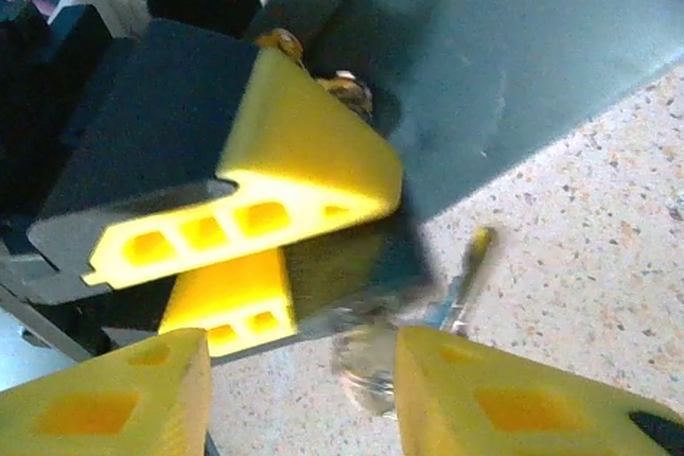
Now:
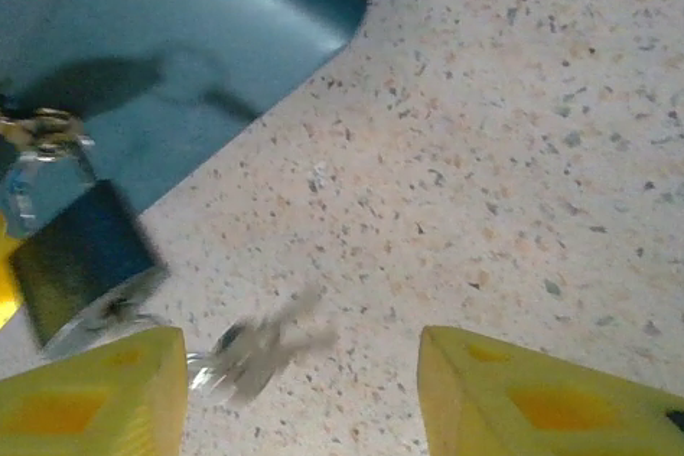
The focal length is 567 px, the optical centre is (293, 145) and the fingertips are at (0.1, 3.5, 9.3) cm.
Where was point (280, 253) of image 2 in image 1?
[625, 284]
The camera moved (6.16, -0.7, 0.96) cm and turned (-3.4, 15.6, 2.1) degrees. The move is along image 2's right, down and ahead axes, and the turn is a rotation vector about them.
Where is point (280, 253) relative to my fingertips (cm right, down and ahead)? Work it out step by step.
Match in image 1: (625, 284)
Lens distortion: small
Without the rotation = (625, 284) rotated by (3.4, -15.6, -2.1) degrees = (443, 228)
Shift in x = 443 - 280 = 163 px
Pixels from centre = 443 - 293 = 150 px
Depth = (focal length · move right - pixels from centre · move ahead) / shift = (567 · 6.16 - 150 · 0.96) / 163 = (3492.72 - 144) / 163 = 3348.72 / 163 = 20.5 cm
Right of the camera = (x - centre x) · depth / focal length = (280 - 293) · 20.5 / 567 = -0.5 cm
Down from the camera = (y - centre y) · depth / focal length = (253 - 145) · 20.5 / 567 = 3.9 cm
Offset = (right, down, depth) - fingertips = (-0.5, 3.9, 20.5) - (0.1, 3.5, 9.3) = (-0.6, 0.4, 11.2) cm
Between the fingers? no
